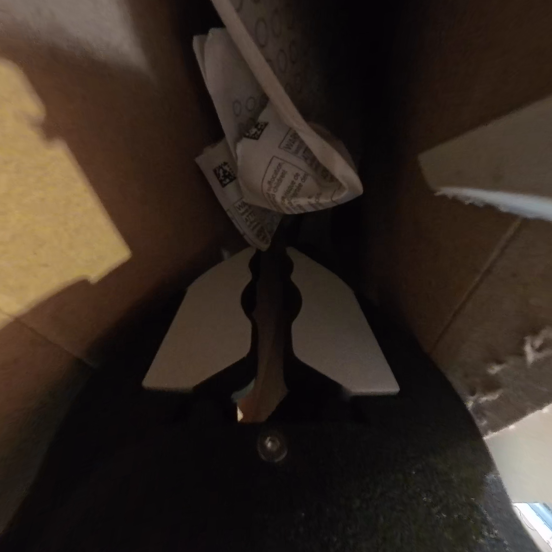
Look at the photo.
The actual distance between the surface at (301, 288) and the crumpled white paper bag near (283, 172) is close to 0.046 m.
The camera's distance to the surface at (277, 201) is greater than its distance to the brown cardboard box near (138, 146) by 0.024 m.
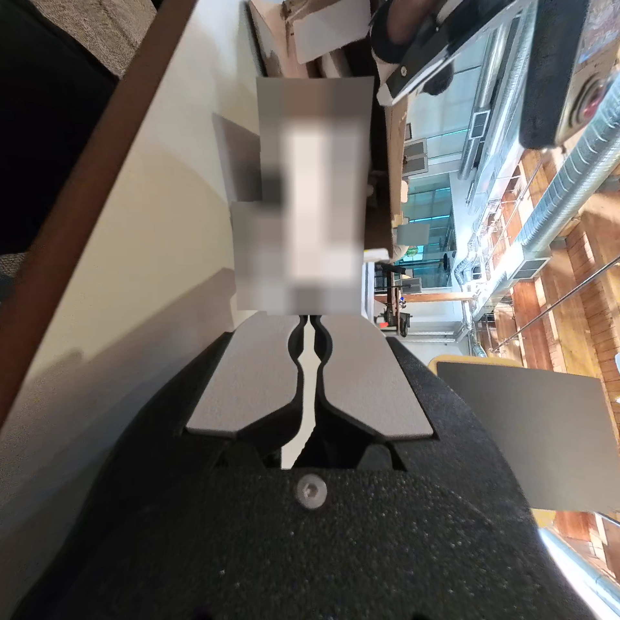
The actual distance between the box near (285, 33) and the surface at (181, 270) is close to 0.232 m.
